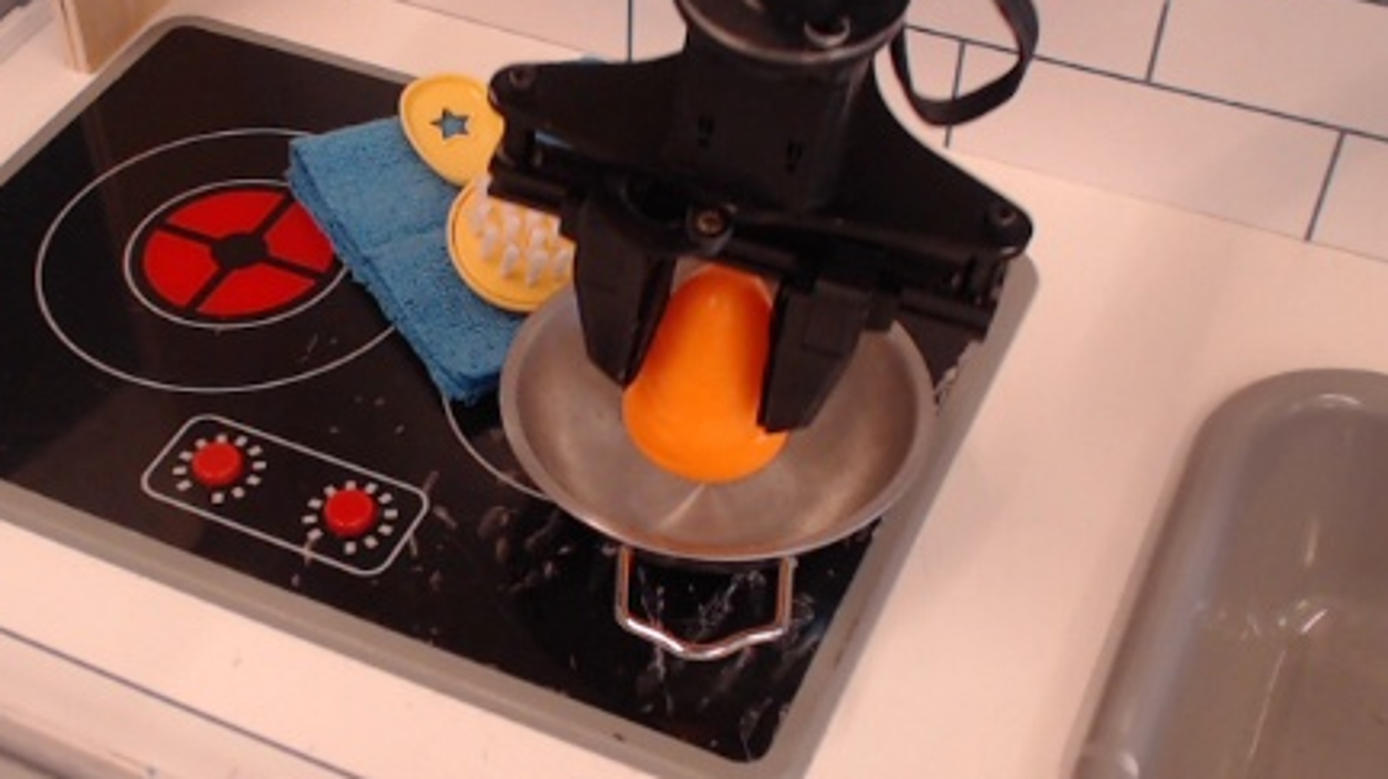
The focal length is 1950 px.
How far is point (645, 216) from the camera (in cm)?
37.1
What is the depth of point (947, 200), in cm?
35.4
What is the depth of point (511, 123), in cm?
37.0
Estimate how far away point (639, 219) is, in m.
0.370
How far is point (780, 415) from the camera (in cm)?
39.6
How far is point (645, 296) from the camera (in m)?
0.392
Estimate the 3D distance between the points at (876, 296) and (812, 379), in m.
0.028
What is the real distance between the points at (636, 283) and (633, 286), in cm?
0.1
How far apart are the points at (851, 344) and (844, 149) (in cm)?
3.7
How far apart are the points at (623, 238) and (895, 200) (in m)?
0.051
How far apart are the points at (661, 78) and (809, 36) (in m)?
0.060
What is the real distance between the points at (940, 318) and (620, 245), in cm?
6.2
